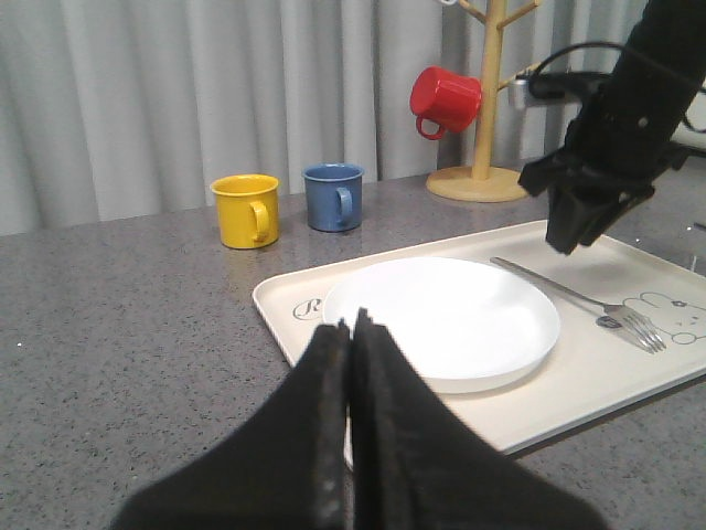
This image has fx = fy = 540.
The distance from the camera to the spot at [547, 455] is 31.8 cm.
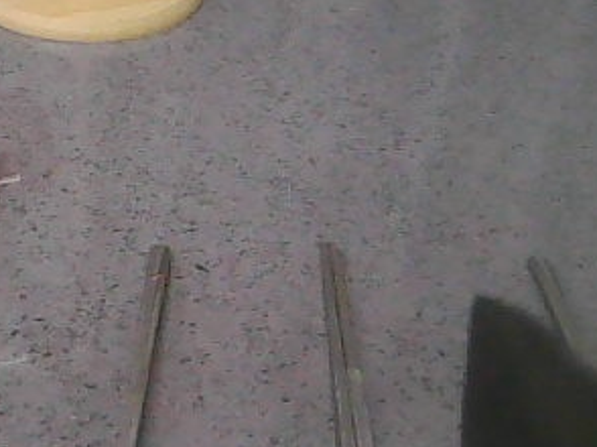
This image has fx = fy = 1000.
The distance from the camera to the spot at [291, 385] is 37.4 cm.
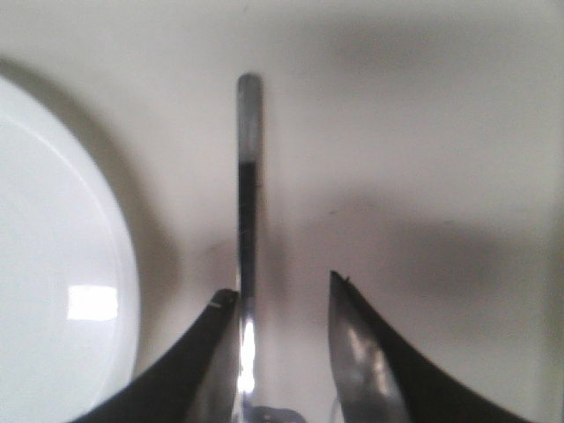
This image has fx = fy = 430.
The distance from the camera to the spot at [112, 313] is 16.1 cm.
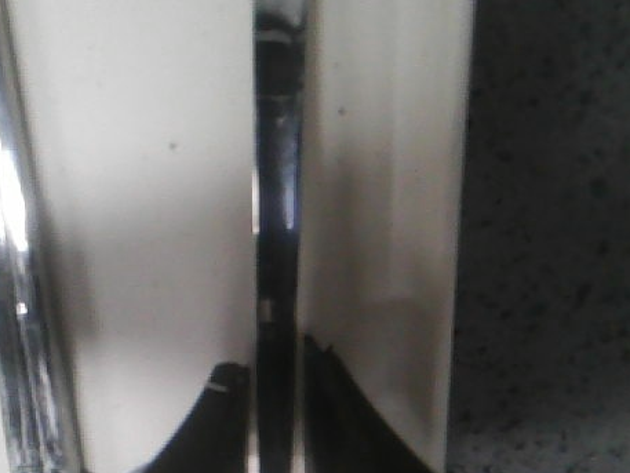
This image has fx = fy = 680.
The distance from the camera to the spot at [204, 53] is 10.8 cm.
